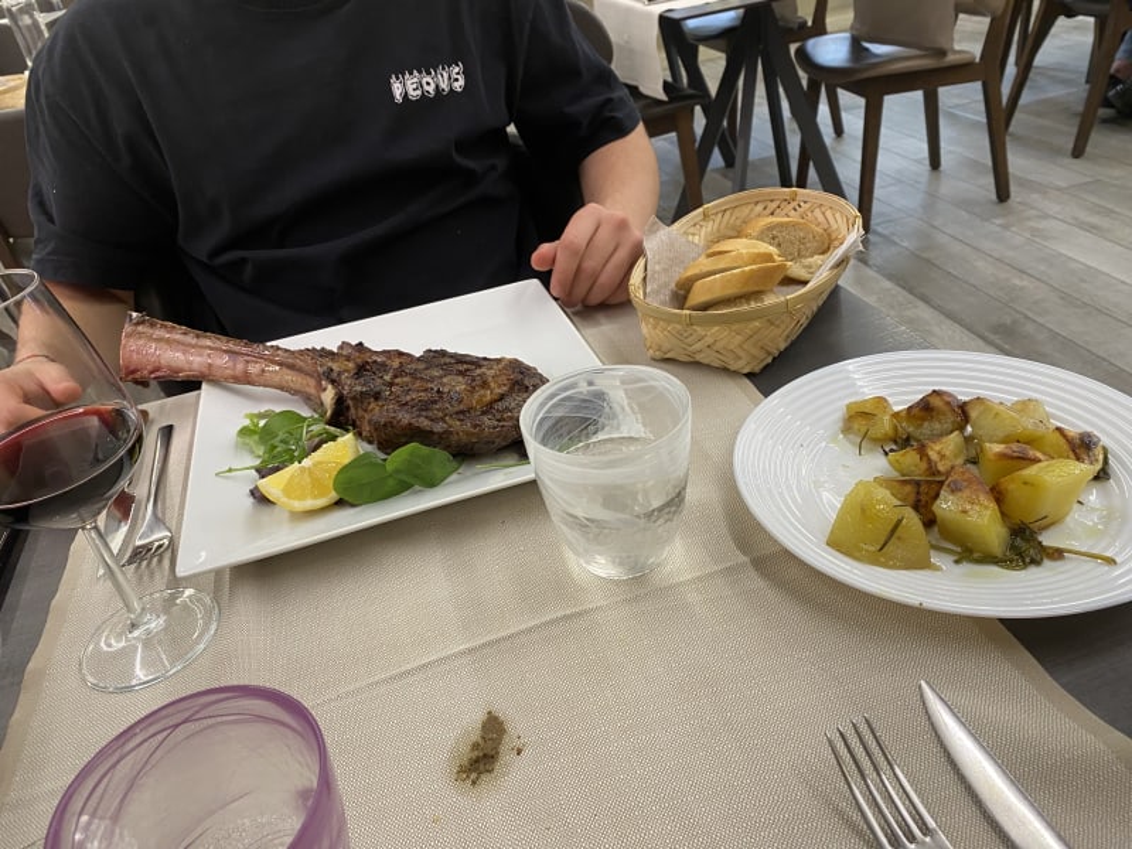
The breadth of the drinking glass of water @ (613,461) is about 3.2 in.
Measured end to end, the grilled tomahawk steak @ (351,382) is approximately 10.4 in.
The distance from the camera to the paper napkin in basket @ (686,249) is 29.9 in.
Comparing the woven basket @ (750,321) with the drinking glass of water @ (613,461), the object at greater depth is the woven basket.
